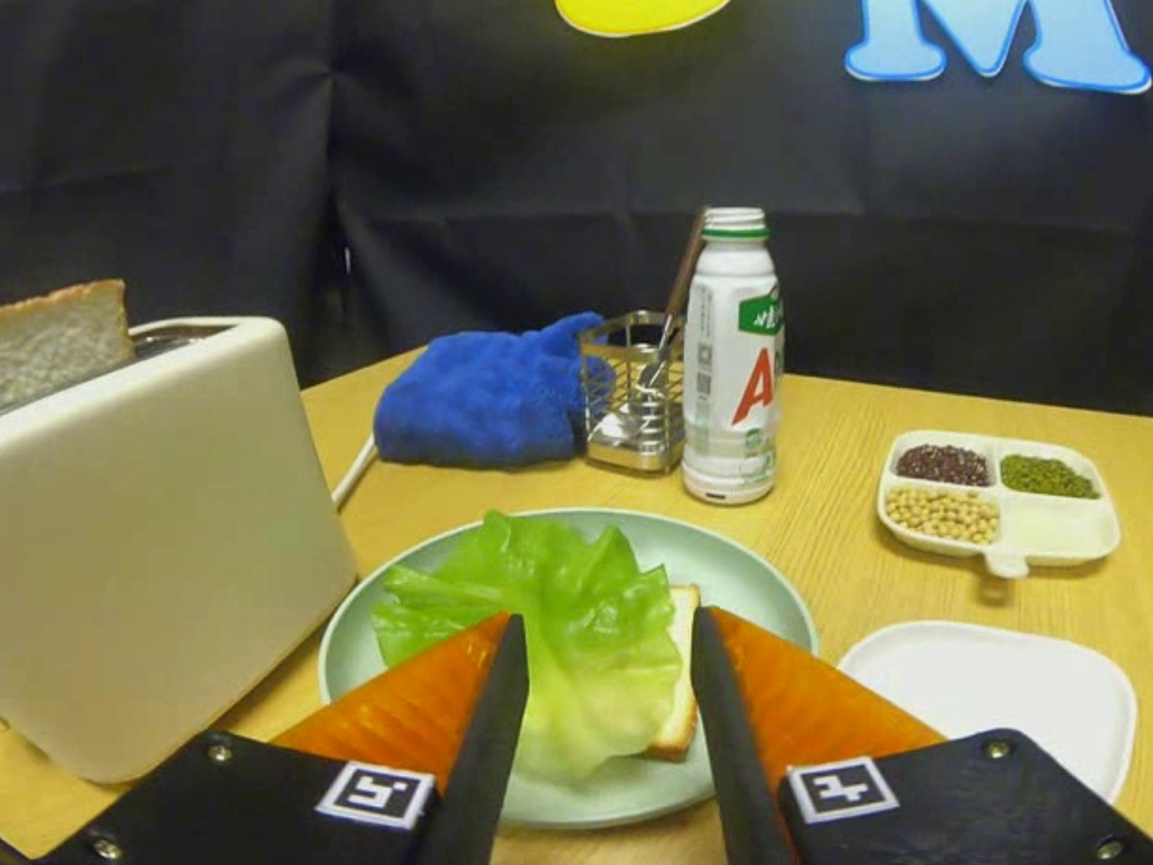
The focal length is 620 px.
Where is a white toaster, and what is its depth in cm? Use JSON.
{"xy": [100, 534], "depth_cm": 14.7}
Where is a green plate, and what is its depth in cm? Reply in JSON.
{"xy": [637, 788], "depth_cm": 16.6}
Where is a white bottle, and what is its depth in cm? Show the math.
Pixel: (737, 298)
Opposite edges: (684, 355), (782, 355)
Apparent size = 782 − 684 = 98 px
Physical size ≈ 5.9 cm
Distance from the camera = focal length × physical size / apparent size = 620 × 5.9 / 98 = 37.3 cm
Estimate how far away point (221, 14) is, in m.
0.68
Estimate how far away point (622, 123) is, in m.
0.73
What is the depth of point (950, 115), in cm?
53.1
